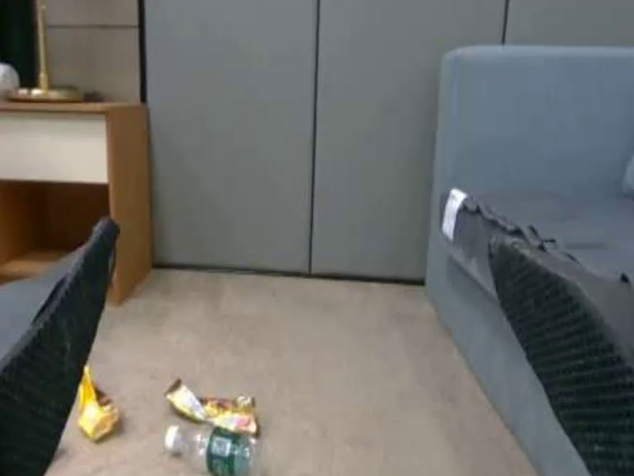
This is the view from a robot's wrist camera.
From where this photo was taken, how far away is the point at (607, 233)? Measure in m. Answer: 0.83m
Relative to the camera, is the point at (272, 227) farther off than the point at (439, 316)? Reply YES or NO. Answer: YES
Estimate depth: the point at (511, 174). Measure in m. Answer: 1.31m
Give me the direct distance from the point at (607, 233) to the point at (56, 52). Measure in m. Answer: 1.53m
